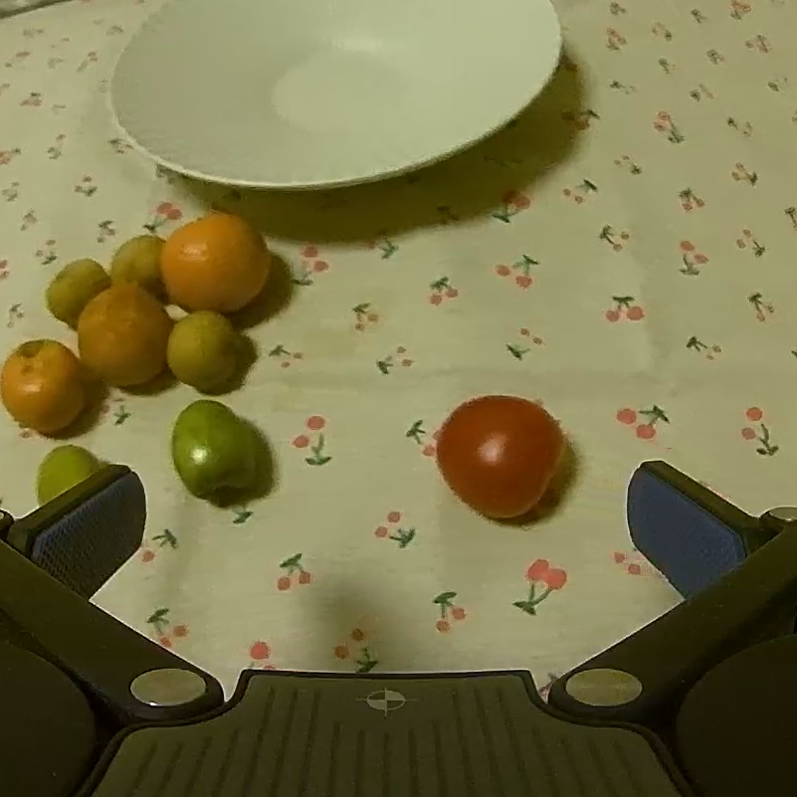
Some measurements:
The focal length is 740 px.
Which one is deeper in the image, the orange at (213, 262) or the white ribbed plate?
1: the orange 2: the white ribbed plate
2
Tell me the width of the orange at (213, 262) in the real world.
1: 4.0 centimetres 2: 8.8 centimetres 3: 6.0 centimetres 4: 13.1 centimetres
1
